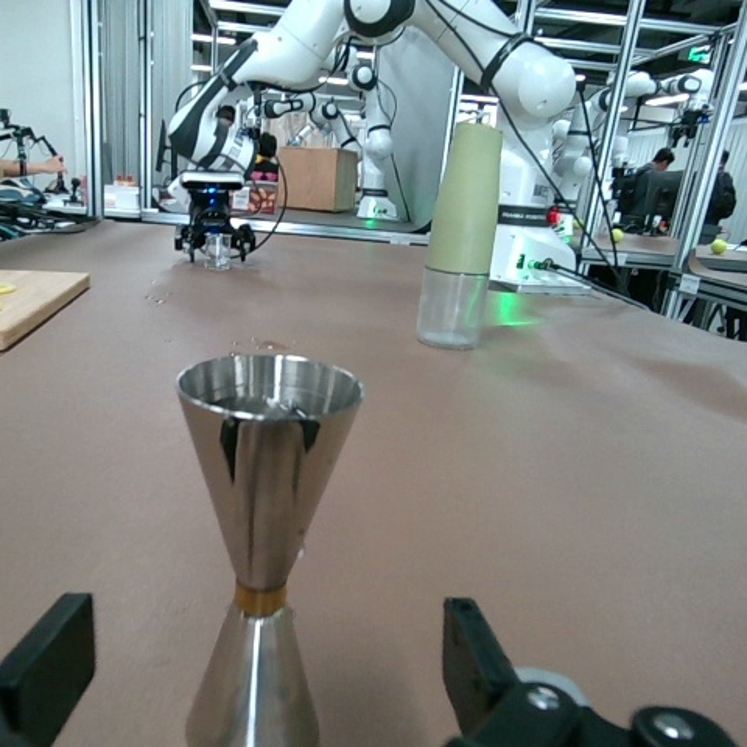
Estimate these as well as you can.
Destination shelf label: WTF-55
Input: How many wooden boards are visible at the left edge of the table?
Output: One board
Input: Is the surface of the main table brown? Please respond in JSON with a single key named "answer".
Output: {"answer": "yes"}
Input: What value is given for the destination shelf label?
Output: WTF-55
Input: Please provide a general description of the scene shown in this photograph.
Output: A metal double-cone vessel stands on a brown tabletop between two dark gripper fingers. Beyond it are a bottle-shaped object with a pale green upper part and a white robotic arm whose gripper is lowered to a small clear vessel. Further robotic arms, metal framing and people are visible in the background.
Input: how far left or right do the fingers have to go to be in line with the standing steel jigger near (x=265, y=537)
Reply in plain English.
Output: The TCP must translate sideways to align with the standing steel jigger near (x=265, y=537), by 1 millimeter left.
